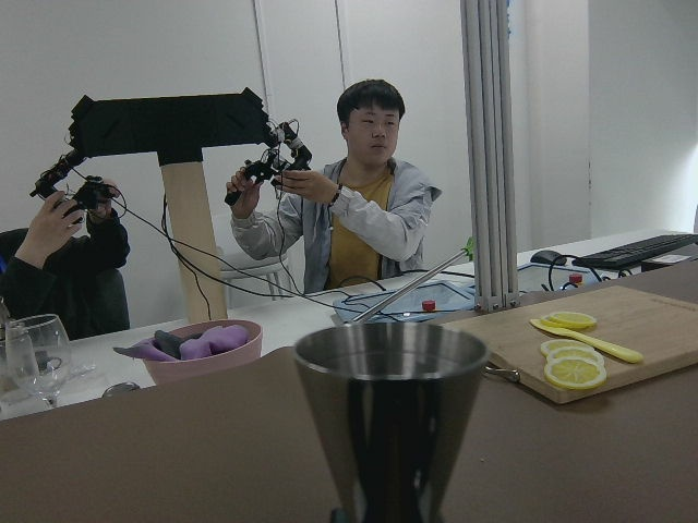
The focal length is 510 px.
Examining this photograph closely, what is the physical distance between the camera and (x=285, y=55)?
2.499 meters

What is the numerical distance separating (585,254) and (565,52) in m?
1.407

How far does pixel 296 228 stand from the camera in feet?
5.387

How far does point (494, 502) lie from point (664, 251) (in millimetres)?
1297

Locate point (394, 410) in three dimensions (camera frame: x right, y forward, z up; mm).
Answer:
(13, 151, -44)

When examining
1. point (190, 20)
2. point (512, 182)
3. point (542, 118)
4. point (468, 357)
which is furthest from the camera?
point (542, 118)

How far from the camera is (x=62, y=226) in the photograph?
1138mm

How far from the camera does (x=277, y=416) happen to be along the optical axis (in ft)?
1.774

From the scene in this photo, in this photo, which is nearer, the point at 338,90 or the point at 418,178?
the point at 418,178

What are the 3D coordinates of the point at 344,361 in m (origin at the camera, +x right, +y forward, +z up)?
(-0.002, 0.192, -0.037)

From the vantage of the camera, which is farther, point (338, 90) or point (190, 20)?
point (338, 90)

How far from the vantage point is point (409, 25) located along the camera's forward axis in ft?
8.861

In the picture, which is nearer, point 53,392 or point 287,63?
point 53,392

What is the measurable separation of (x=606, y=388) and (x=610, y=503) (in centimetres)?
17.3

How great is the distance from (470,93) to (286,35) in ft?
6.632

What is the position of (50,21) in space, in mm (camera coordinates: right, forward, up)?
(-1246, 2102, 1016)

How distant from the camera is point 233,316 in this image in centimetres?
131.1

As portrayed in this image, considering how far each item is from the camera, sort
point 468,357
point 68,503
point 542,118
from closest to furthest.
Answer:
1. point 468,357
2. point 68,503
3. point 542,118

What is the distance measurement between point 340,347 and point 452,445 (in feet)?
0.177

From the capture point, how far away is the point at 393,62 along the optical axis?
8.906 feet

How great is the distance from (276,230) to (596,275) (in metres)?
0.898

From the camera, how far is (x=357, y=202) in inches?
51.83

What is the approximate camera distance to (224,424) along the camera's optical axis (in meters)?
0.536
